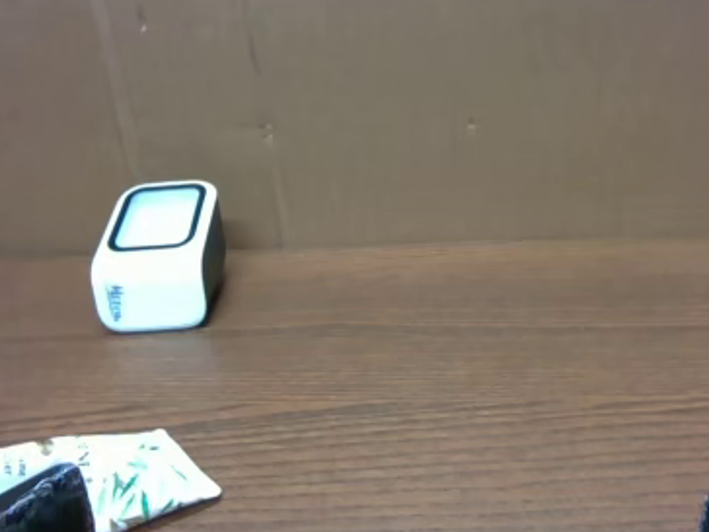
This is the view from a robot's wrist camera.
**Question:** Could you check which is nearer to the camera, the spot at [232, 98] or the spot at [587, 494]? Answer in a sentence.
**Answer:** It looks like the spot at [587, 494] is nearer.

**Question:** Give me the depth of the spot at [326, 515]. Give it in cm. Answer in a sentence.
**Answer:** I'd say 33.0 cm.

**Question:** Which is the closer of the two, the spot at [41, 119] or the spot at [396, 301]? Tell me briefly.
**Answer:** Should be the spot at [396, 301].

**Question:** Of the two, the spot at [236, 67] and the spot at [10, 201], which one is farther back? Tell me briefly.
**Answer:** Probably the spot at [10, 201].

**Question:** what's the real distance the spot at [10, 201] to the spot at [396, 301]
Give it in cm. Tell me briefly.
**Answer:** ~44.3 cm

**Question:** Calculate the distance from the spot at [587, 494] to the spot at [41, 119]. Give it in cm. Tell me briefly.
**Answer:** Just about 60.1 cm.

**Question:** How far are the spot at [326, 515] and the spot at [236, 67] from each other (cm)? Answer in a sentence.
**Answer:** It's about 42.1 cm.

